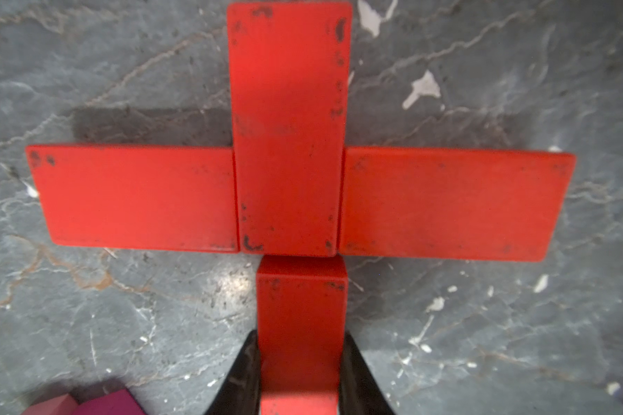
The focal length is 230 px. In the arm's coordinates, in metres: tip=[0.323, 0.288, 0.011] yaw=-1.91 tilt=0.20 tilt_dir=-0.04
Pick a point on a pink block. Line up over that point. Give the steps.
Pink block: pixel (113, 401)
Going straight down, the gripper lands at: (303, 342)
Gap right in the picture ≈ -0.088 m
Gap up in the picture ≈ -0.037 m
Picture right, in the arm's axes = (cos(yaw), sin(yaw)) = (cos(-1.91), sin(-1.91)) = (-0.333, -0.943)
Picture up, in the arm's axes = (-sin(yaw), cos(yaw)) = (0.943, -0.333)
Move = gap right * picture right + gap up * picture up = -0.088 * (-0.333, -0.943) + (-0.037) * (0.943, -0.333) = (-0.006, 0.095) m
Target = tip + move = (0.323, 0.288) + (-0.006, 0.095) = (0.317, 0.383) m
Distance to move = sqrt((-0.006)^2 + 0.095^2) = 0.095 m
Already lined up (within 0.02 m)? 0.095 >= 0.02, so no
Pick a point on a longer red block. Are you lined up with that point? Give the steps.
Longer red block: pixel (136, 197)
Going straight down, the gripper lands at: (303, 342)
Gap right in the picture ≈ -0.049 m
Gap up in the picture ≈ 0.058 m
Picture right, in the arm's axes = (cos(yaw), sin(yaw)) = (cos(-1.91), sin(-1.91)) = (-0.333, -0.943)
Picture up, in the arm's axes = (-sin(yaw), cos(yaw)) = (0.943, -0.333)
Move = gap right * picture right + gap up * picture up = -0.049 * (-0.333, -0.943) + 0.058 * (0.943, -0.333) = (0.071, 0.027) m
Target = tip + move = (0.323, 0.288) + (0.071, 0.027) = (0.394, 0.315) m
Distance to move = sqrt(0.071^2 + 0.027^2) = 0.076 m
Lined up (within 0.02 m)? 0.076 >= 0.02, so no
